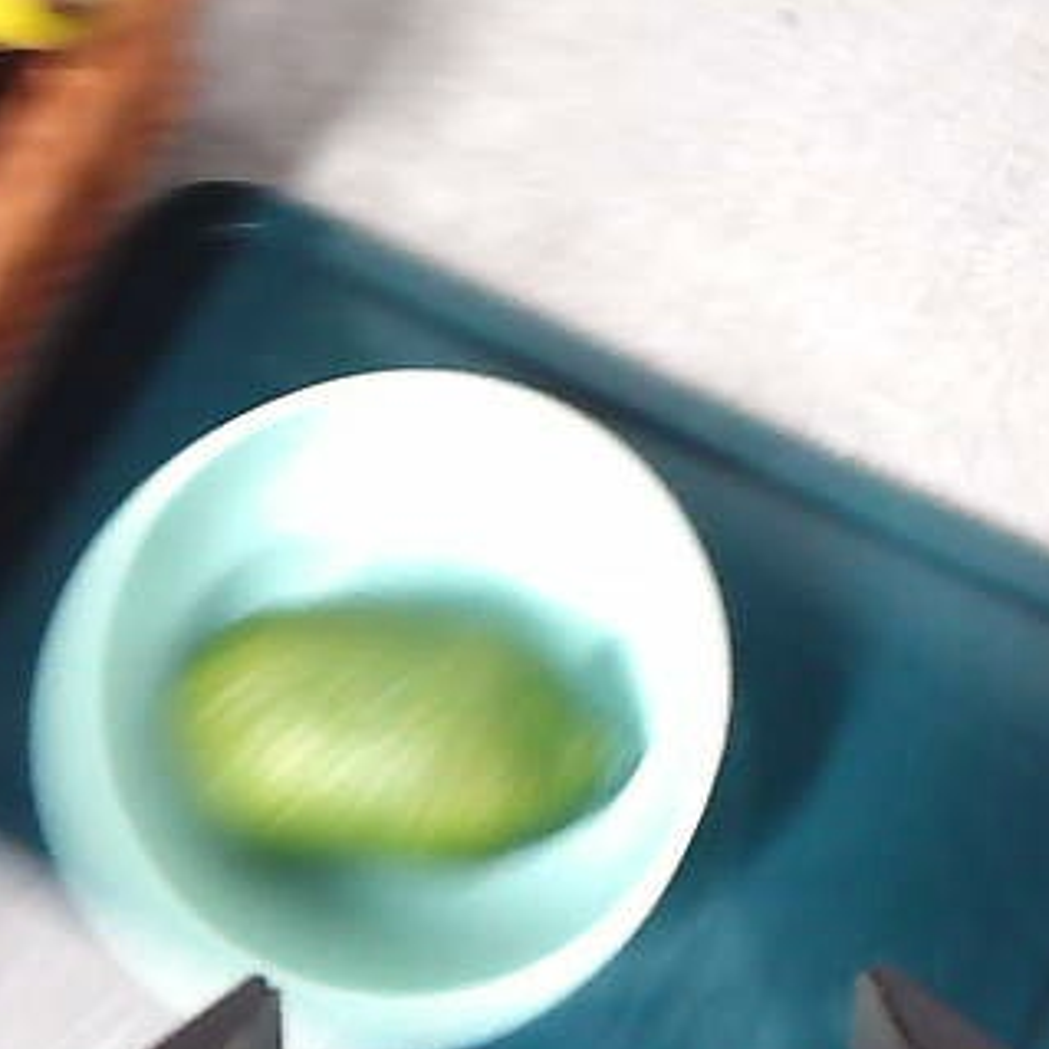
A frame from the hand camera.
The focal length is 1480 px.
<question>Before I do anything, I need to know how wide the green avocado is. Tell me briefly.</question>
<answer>Just about 4.7 cm.</answer>
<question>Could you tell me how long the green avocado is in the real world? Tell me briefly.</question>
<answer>8.7 cm or so.</answer>
